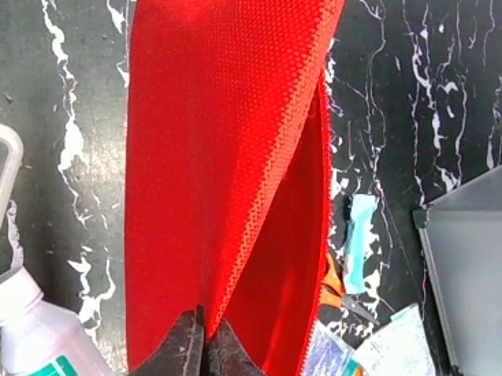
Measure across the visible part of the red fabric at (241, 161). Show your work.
Physical size ≈ 6.3 cm
Endpoints: (128, 149), (329, 171)
Size in the image = sqrt((329 - 128)^2 + (171 - 149)^2) = 202 px
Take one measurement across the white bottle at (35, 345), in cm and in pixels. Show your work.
Physical size ≈ 4.3 cm
Endpoints: (4, 366), (78, 319)
Size in the image = sqrt((78 - 4)^2 + (366 - 319)^2) = 88 px
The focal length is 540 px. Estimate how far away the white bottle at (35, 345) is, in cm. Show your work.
Depth = focal length * physical size / size in the image = 540 * 4.3 / 88 = 26.4 cm
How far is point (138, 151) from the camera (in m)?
0.166
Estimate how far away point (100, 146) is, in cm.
31.4
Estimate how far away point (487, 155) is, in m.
0.471
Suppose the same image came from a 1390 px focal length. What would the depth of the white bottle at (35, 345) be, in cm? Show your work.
Depth = focal length * physical size / size in the image = 1390 * 4.3 / 88 = 67.9 cm
